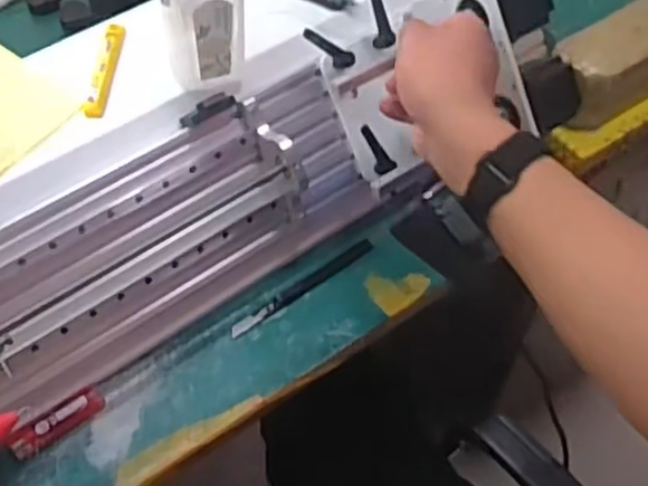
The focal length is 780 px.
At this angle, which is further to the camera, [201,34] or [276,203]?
[276,203]

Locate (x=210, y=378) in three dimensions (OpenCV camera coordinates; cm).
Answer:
(-9.4, 11.2, 64.0)

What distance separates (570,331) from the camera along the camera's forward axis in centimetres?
47.5

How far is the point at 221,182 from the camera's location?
0.640 m

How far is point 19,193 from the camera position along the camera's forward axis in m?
0.582

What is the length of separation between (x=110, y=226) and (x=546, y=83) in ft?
1.231

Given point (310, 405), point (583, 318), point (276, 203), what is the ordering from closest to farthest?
point (583, 318)
point (276, 203)
point (310, 405)

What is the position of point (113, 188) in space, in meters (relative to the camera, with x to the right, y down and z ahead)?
(-0.163, -0.042, 0.603)

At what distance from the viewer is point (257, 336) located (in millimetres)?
661

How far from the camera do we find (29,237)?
22.50 inches

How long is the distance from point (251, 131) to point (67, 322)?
0.697ft

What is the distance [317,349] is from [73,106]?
0.929ft

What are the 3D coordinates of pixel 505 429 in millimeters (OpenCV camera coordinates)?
(170, 175, 727)

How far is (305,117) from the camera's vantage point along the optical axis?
2.215 ft

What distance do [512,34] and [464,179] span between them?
179 mm

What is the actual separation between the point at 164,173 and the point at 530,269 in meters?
0.293

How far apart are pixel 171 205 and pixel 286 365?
0.164 meters

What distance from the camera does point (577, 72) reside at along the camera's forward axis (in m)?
0.663

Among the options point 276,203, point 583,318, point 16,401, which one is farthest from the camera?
point 276,203

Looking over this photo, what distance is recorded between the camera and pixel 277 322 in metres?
0.669

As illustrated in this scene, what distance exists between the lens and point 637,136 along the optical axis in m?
0.723

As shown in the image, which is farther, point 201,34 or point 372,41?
point 372,41

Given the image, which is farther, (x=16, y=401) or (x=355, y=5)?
(x=355, y=5)
